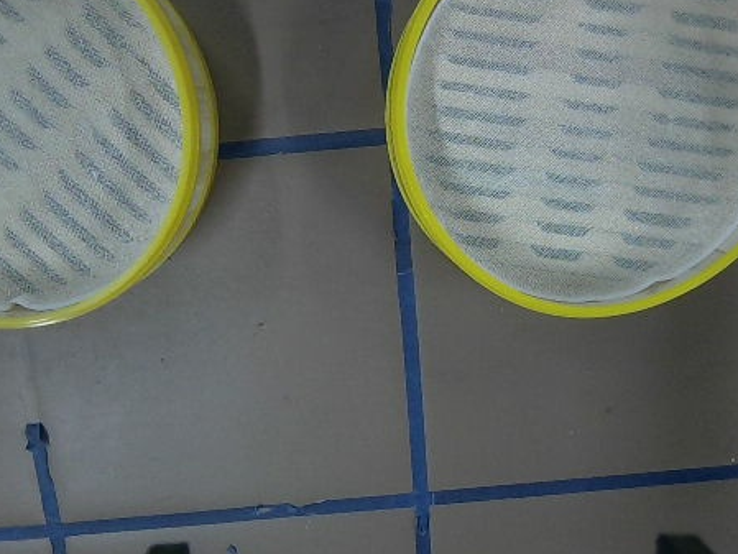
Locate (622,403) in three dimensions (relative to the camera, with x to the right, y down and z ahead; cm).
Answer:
(16.4, 8.2, 49.7)

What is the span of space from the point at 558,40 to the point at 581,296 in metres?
0.145

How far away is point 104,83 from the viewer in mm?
424

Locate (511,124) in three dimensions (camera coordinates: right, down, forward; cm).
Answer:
(8.1, -8.7, 43.6)

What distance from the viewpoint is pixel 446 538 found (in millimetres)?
513

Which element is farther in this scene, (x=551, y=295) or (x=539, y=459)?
(x=539, y=459)

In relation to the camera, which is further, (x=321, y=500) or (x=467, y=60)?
(x=321, y=500)

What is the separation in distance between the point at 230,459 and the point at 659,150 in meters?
0.326

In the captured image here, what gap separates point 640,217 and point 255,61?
0.796 feet

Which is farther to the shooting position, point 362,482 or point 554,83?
point 362,482

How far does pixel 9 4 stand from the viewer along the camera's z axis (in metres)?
0.414

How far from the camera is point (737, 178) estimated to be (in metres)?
0.441

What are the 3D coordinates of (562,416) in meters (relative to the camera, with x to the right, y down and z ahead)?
(0.126, 0.091, 0.498)

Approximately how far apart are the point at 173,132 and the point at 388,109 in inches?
4.77

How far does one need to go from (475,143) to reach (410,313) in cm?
11.4

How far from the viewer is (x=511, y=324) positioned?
19.10 inches

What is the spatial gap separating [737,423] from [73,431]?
432mm

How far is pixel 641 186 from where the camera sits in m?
0.444

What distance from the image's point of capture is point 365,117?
458mm

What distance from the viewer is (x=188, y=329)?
48.1cm

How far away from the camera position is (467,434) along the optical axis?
498 millimetres
